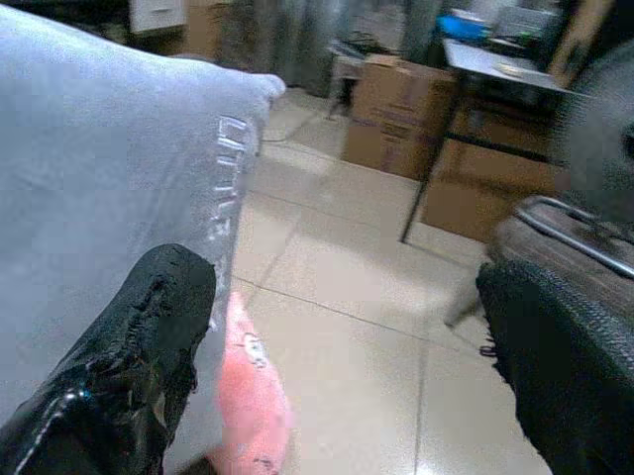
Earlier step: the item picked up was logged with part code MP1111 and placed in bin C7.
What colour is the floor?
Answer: The floor is a pale cream or off-white colour.
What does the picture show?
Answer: A slightly blurry indoor view shows two black gripper fingers, a large grey cushion-like item on the left, something pink beneath it, a pale tiled floor, and cardboard boxes and a table in the background.
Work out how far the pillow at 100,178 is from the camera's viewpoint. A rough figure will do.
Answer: The camera depth at the pillow at 100,178 is 24cm.
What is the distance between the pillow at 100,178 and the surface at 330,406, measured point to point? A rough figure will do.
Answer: The direct distance between the pillow at 100,178 and the surface at 330,406 works out to 91cm.
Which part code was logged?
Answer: MP1111
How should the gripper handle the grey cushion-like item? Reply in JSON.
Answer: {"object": "grey cushion-like item", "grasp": "pinch a soft edge or corner", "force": "gentle but firm", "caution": "lift slowly, as it may sag or fold"}
